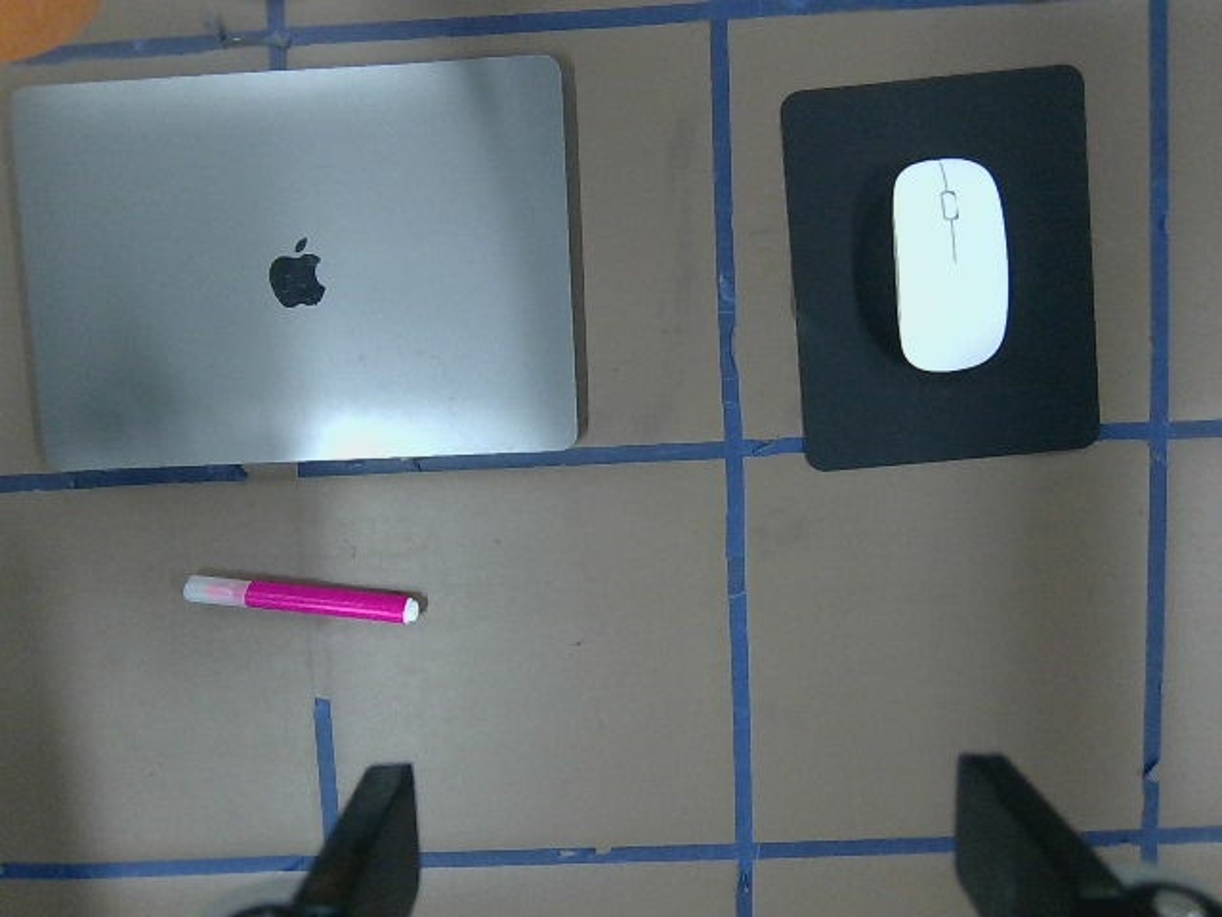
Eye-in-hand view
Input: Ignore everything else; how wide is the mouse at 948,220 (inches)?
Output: 2 in
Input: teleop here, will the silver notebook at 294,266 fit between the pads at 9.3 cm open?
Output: no
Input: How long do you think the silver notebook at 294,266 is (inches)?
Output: 12 in
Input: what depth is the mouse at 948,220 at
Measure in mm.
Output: 460 mm
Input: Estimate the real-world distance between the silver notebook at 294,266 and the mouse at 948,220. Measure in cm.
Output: 35 cm
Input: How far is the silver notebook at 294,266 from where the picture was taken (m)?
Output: 0.48 m
